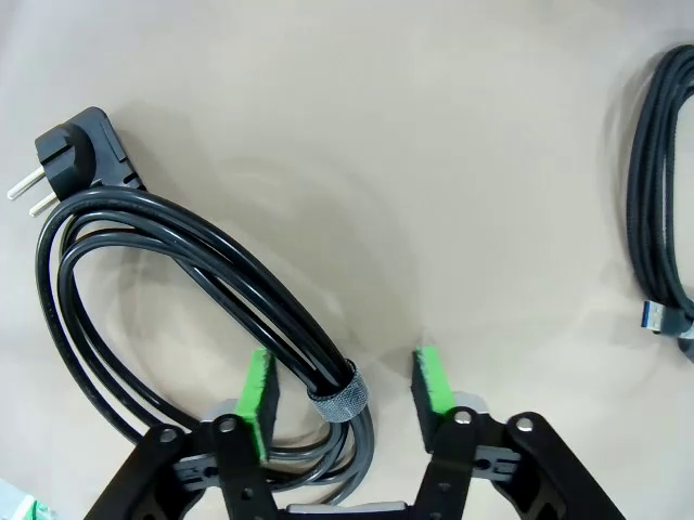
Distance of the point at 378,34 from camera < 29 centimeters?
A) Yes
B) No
A
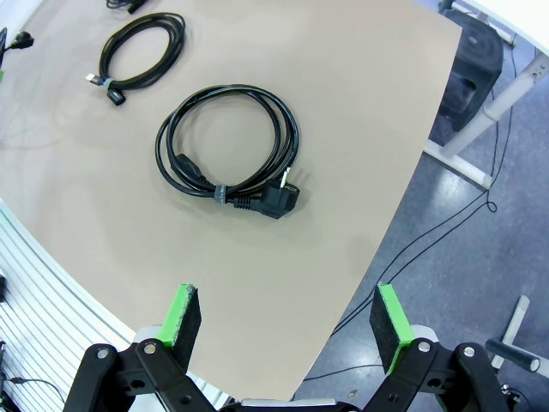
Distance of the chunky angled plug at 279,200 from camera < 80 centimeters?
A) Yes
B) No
A
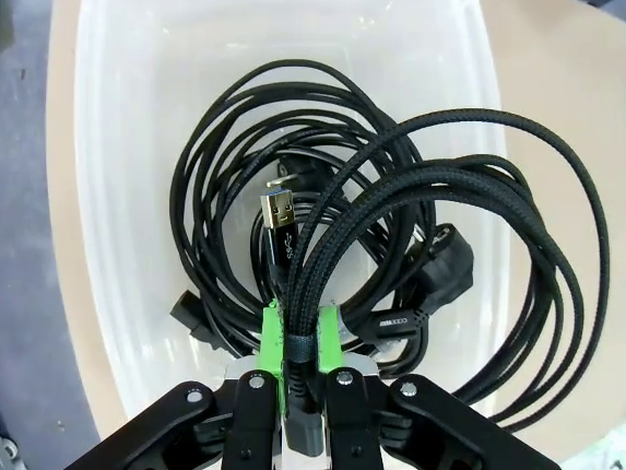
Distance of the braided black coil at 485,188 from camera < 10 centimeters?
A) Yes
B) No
B
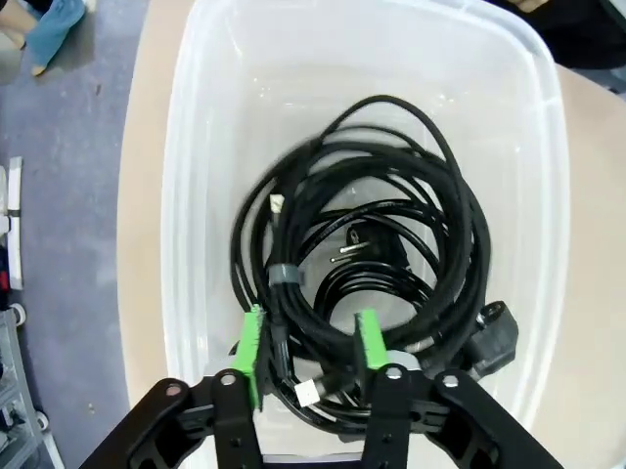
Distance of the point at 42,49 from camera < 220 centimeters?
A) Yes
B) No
A
